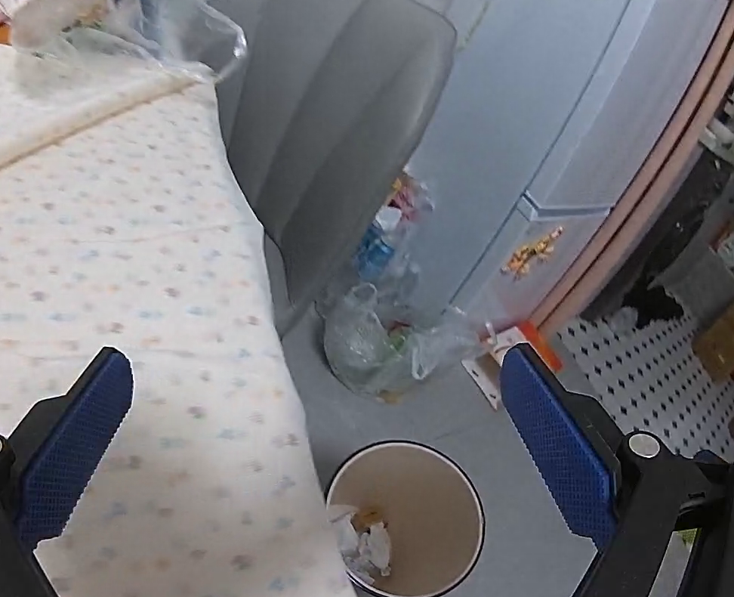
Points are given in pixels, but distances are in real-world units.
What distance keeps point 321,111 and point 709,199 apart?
1.683 meters

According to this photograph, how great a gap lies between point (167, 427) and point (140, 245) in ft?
0.458

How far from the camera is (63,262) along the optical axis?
26.1 cm

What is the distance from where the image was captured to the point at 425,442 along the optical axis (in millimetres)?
1186

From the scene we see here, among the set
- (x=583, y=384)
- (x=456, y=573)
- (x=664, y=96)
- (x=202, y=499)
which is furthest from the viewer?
(x=583, y=384)

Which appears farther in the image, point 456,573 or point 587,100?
point 587,100

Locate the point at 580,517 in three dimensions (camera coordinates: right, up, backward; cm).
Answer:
(4.2, -4.4, -7.7)

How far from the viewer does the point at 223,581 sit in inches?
7.40

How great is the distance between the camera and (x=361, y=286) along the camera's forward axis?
3.571 feet

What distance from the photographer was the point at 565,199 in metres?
1.007

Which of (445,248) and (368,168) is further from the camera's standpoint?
(445,248)

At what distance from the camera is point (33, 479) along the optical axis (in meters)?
0.061

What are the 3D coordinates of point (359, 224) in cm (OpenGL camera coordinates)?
(-1.1, 10.2, -64.2)

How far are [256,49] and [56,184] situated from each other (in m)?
0.529

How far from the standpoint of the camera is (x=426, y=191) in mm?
1253

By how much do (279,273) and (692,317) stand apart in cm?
278.3

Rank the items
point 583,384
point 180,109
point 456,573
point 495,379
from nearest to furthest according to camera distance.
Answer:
1. point 180,109
2. point 456,573
3. point 495,379
4. point 583,384

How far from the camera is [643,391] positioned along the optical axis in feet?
5.645

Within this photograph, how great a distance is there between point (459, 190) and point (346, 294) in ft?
1.294

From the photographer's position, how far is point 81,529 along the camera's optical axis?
0.564 feet

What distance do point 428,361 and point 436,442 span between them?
10.93 inches

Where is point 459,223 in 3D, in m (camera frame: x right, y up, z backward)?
(0.242, 0.189, -1.179)

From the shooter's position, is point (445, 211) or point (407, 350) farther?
point (445, 211)
